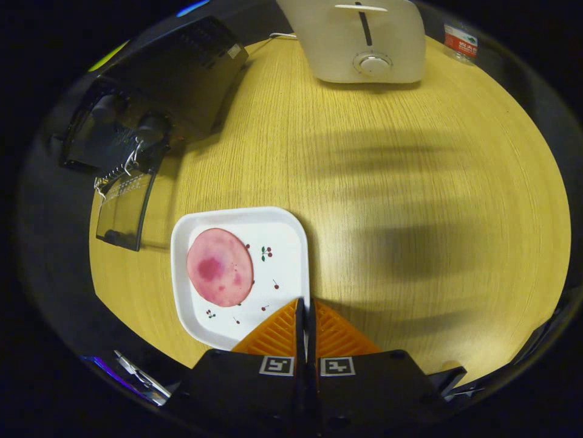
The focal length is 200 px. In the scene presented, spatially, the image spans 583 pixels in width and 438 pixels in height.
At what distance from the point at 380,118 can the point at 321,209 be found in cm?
12.1

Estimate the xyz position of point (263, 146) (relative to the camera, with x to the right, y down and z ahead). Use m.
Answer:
(-0.030, -0.086, 0.194)

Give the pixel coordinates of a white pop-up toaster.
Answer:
[364, 39]

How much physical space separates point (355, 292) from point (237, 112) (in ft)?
0.899

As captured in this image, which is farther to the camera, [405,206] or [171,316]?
[171,316]

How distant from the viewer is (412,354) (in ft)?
0.344

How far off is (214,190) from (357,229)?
0.154m

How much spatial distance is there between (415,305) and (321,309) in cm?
7.5

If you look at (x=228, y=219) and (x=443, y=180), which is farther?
(x=228, y=219)

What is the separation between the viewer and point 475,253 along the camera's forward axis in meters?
0.107

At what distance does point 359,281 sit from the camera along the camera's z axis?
13.7 centimetres

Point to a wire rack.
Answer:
(123,174)

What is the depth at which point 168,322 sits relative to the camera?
0.202 meters

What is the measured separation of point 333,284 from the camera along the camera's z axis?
0.469 ft

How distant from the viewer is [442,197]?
12.7 centimetres

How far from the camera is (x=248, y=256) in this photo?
0.167m

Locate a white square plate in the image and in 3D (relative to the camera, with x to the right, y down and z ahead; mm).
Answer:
(288, 243), at (-3, 23, 160)

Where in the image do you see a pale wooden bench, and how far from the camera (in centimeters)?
[403, 182], 14.1 centimeters

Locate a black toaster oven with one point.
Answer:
(172, 79)

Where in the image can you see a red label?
(460, 41)

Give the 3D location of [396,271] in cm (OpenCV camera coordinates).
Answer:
(7.8, 4.4, 12.9)

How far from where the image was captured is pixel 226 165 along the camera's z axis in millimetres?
206

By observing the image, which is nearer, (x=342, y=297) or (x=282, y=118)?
(x=342, y=297)
